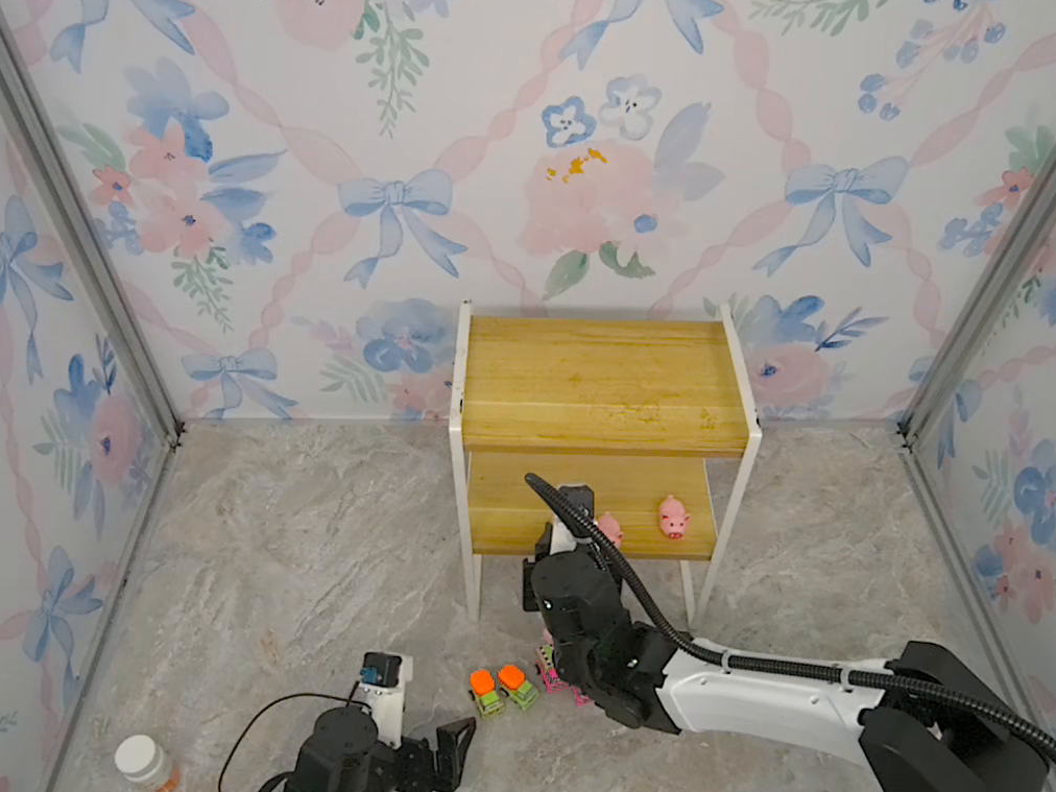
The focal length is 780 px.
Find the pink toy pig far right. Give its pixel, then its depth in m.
(674, 514), 0.882 m
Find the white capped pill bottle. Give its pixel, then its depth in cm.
(141, 758), 81.9 cm
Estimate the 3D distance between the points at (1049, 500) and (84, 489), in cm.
123.9
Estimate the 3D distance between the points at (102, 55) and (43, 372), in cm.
35.9
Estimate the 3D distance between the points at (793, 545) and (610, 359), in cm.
43.9
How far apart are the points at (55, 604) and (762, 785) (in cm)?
86.9
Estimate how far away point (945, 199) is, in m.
0.971
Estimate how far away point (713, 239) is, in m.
1.013
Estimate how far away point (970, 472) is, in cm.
111.8
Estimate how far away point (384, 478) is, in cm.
115.8
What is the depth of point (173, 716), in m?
0.932
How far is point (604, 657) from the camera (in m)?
0.673
